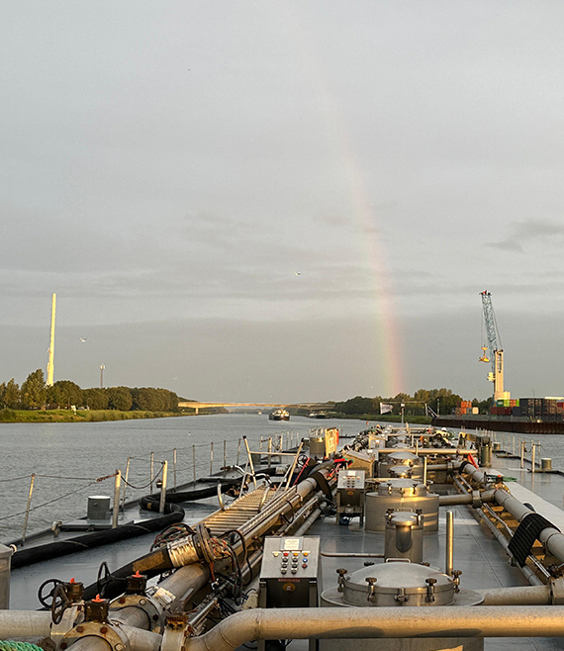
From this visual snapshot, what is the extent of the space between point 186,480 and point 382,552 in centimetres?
3187

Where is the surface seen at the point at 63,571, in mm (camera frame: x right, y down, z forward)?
(-4128, 4652, 14453)

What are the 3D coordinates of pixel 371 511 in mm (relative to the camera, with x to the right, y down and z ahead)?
(1845, 3843, 15742)

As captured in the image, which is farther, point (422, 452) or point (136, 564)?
point (422, 452)

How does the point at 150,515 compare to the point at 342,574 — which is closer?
the point at 342,574

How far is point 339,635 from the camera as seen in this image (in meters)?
4.45

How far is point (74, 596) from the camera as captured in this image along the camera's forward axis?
5.29 m

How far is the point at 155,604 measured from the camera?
255 inches

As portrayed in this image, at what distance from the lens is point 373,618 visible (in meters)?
4.43

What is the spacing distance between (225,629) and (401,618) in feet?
3.47

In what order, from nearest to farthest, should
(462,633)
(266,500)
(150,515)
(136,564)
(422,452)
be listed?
(462,633) → (136,564) → (266,500) → (150,515) → (422,452)

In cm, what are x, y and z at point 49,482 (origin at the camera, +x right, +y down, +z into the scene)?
(-1474, 996, 4853)

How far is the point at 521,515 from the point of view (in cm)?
1266

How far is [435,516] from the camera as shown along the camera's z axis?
51.2 feet

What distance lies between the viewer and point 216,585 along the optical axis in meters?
8.41

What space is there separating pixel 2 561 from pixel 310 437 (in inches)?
1305

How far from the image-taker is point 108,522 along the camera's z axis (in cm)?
1961

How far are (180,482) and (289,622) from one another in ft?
130

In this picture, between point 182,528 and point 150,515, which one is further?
point 150,515

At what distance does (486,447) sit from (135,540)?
88.2 feet

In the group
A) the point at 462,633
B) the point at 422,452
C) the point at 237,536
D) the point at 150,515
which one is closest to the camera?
the point at 462,633

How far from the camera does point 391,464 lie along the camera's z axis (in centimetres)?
2003

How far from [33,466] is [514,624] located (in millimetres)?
62387
